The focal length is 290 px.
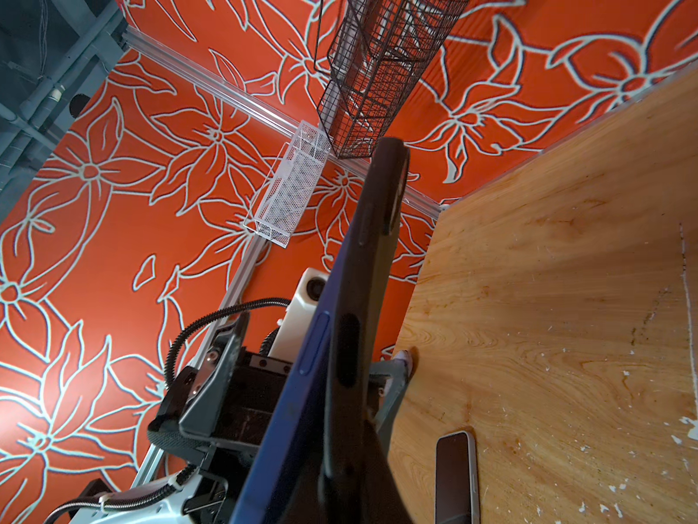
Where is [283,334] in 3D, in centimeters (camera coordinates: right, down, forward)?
(-5.8, 5.9, 25.9)

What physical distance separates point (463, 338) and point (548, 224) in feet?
0.70

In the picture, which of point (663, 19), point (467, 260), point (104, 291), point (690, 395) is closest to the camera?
point (690, 395)

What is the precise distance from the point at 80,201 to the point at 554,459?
0.97 meters

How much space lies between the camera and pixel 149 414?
0.66 m

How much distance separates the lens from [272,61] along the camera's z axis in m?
0.63

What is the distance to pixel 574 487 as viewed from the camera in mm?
275

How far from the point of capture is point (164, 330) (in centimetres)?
68.6

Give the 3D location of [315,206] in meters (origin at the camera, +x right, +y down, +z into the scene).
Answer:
(-0.094, -0.145, 0.814)

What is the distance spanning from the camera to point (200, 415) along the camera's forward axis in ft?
0.56

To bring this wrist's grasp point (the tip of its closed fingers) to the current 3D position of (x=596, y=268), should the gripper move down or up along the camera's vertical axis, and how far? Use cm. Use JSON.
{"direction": "up", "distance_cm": 4.1}

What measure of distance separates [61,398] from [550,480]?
2.877 ft

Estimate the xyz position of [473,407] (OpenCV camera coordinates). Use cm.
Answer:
(17.8, 19.4, 42.8)

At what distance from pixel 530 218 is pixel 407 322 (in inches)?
14.56

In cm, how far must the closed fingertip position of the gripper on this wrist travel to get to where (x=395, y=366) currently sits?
11.7

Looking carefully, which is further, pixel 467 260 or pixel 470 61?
pixel 467 260

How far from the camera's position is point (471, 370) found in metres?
0.46

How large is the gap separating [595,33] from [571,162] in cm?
15.2

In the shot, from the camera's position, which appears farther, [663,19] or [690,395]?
[663,19]

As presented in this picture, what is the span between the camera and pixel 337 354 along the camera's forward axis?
0.07 m

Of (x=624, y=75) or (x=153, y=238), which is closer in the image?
(x=624, y=75)

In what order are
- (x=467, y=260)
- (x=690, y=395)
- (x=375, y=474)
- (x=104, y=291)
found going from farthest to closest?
(x=104, y=291)
(x=467, y=260)
(x=690, y=395)
(x=375, y=474)

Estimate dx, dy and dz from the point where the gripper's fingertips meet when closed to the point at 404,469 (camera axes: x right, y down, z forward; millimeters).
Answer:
(97, 286, 420)

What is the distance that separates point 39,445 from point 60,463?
56 mm

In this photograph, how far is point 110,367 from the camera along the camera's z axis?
652mm

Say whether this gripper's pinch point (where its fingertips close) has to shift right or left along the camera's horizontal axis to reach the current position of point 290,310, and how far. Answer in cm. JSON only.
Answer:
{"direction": "left", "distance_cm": 5.0}

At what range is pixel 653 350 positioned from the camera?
0.26 m
